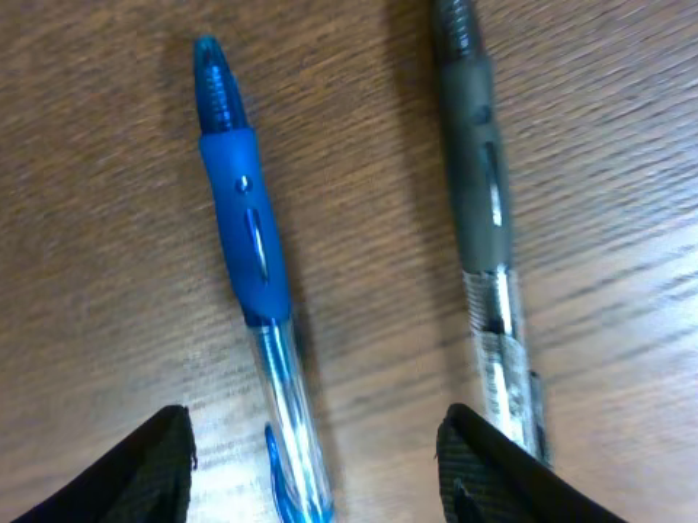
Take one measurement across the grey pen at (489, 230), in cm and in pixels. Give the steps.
Actual size ≈ 1.0 cm
Opposite edges: (457, 235), (510, 227)
Apparent size = √((510 − 457)² + (235 − 227)²) = 54 px
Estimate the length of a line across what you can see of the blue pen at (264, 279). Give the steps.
Actual size ≈ 1.1 cm
Opposite edges: (233, 286), (285, 275)
Apparent size = √((285 − 233)² + (286 − 275)²) = 53 px
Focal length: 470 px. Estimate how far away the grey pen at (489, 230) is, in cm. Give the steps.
Depth = focal length × actual size / apparent size = 470 × 1.0 / 54 = 8.7 cm
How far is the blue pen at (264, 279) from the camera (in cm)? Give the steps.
Depth = focal length × actual size / apparent size = 470 × 1.1 / 53 = 9.8 cm
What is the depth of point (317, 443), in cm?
12.0
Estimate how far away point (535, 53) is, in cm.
9.0
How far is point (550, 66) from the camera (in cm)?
9.1
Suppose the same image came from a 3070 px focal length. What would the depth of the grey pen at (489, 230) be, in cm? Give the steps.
Depth = focal length × actual size / apparent size = 3070 × 1.0 / 54 = 56.9 cm
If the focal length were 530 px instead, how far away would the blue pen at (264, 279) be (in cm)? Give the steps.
Depth = focal length × actual size / apparent size = 530 × 1.1 / 53 = 11.0 cm
